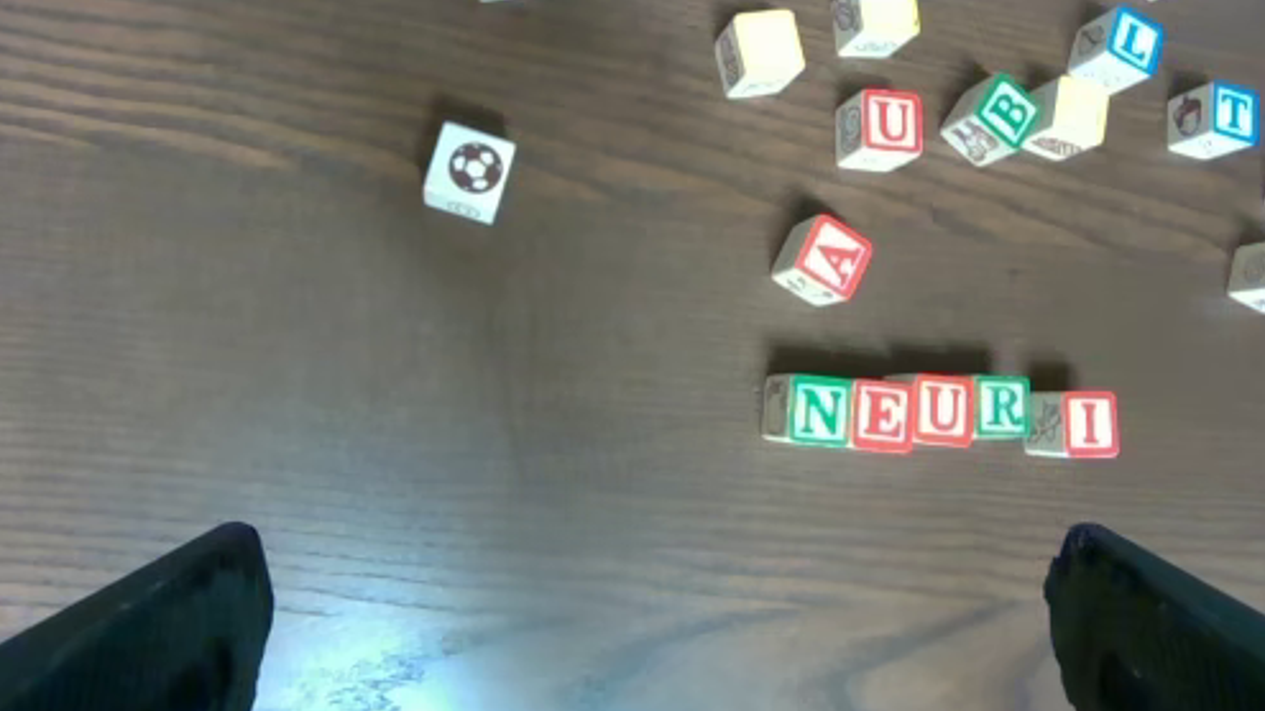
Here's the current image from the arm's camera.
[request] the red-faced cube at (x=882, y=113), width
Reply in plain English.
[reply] The red-faced cube at (x=882, y=113) has a width of 3.9 cm.
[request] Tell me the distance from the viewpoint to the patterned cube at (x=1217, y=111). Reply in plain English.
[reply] The distance between the lens and the patterned cube at (x=1217, y=111) is 43.8 cm.
